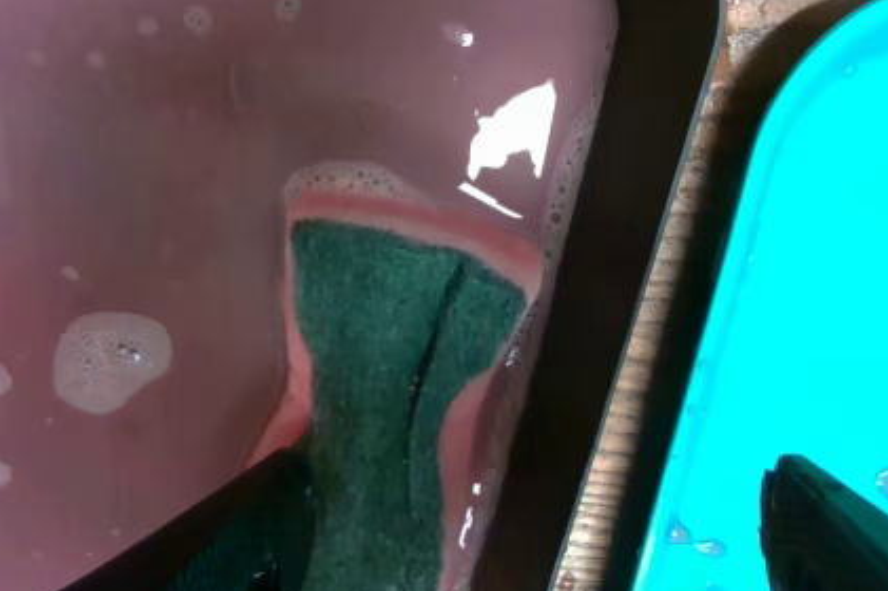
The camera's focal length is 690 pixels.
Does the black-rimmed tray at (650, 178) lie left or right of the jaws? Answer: right
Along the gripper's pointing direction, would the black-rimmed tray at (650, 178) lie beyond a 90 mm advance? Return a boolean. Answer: False
